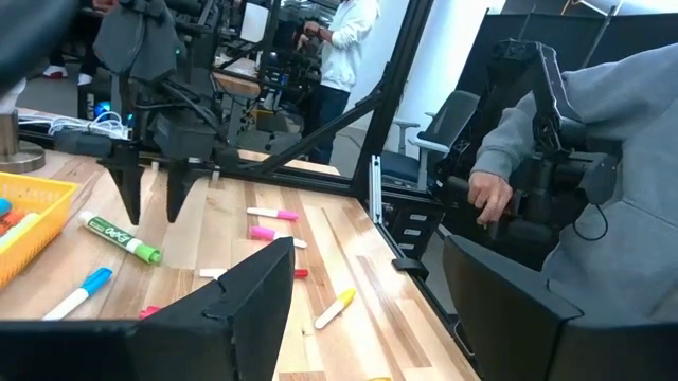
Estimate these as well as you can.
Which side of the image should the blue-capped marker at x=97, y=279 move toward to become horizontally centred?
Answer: right
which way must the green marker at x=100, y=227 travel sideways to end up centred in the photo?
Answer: right
